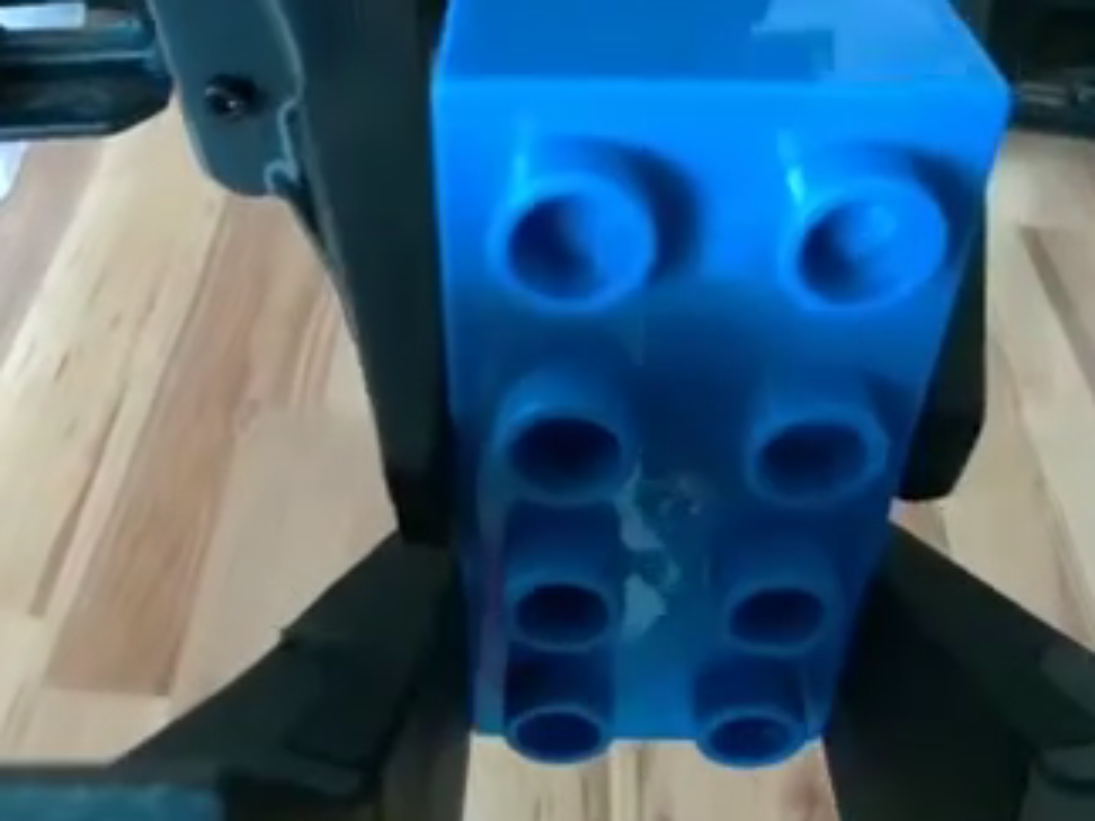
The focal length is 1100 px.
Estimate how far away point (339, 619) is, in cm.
7.7
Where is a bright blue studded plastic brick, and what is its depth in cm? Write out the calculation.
Pixel: (711, 359)
Opposite edges: (449, 358), (939, 367)
Apparent span = sqrt((939 - 449)^2 + (367 - 358)^2) = 490 px
Real span: about 3.3 cm
Distance = focal length * real span / apparent span = 1100 * 3.3 / 490 = 7.4 cm
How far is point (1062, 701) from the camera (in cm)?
6.8
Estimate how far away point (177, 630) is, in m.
0.34
